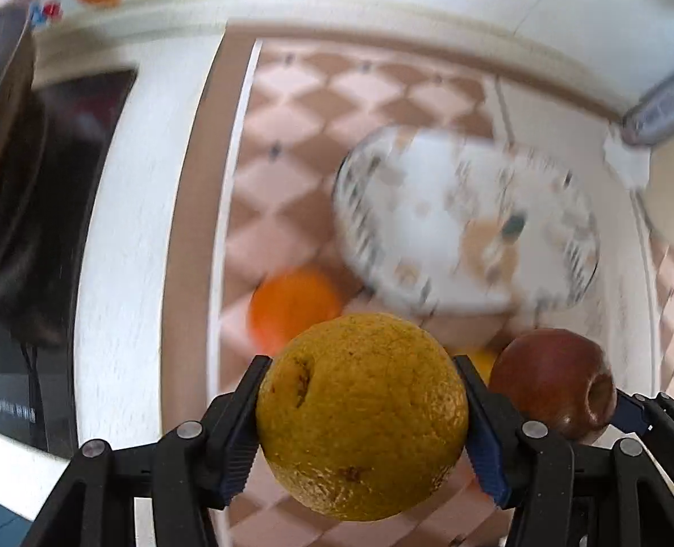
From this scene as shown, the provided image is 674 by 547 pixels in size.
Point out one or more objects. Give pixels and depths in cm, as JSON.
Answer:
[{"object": "patterned oval plate", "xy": [471, 219], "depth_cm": 29.6}, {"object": "checked mat", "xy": [295, 111], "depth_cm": 30.6}]

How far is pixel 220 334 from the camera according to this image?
256 mm

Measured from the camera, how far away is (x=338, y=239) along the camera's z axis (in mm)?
283

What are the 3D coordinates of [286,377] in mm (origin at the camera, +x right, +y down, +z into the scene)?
(-14, 28, 92)

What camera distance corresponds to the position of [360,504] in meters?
0.079

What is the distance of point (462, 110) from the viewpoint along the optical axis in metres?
0.334

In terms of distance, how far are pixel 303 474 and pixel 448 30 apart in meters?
0.438

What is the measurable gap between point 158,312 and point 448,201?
10.39 inches

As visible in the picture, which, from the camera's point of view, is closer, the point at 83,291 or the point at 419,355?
the point at 419,355

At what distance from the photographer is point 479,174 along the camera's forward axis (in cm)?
30.7

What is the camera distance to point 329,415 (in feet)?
0.264

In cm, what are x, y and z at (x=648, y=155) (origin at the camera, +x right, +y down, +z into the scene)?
(44.8, -17.1, 33.1)

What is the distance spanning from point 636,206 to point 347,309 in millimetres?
440

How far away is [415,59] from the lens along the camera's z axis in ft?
1.124

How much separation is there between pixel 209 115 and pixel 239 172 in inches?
2.94

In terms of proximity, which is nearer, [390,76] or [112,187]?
[112,187]

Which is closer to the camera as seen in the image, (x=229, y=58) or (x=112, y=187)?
(x=112, y=187)

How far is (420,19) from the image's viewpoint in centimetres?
31.0
